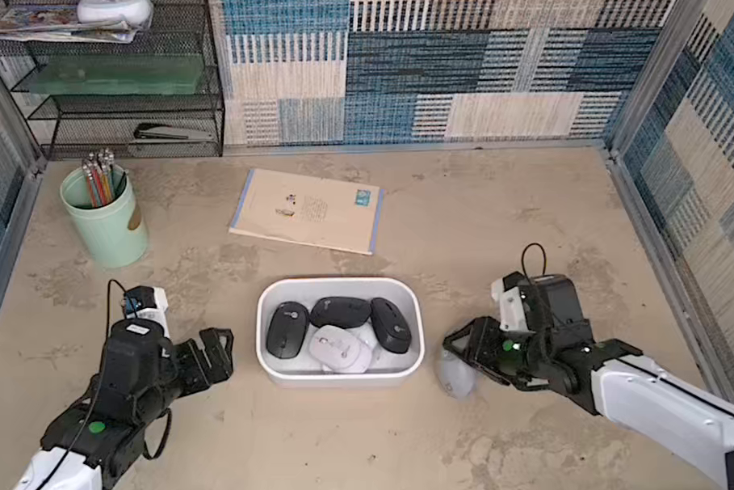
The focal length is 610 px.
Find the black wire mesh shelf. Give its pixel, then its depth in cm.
(153, 95), 95.0 cm
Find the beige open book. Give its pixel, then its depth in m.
(274, 205), 1.129 m
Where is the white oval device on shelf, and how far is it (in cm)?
(132, 6), 89.4 cm
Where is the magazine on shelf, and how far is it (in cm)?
(48, 23), 93.4 cm
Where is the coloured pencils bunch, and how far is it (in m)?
(103, 180), 0.975 m
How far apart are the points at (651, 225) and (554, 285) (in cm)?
57.8
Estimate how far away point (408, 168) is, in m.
1.200
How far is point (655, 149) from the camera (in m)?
1.158
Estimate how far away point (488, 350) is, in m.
0.806
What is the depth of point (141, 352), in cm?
64.1
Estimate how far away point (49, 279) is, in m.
1.047
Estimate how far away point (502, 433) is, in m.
0.872
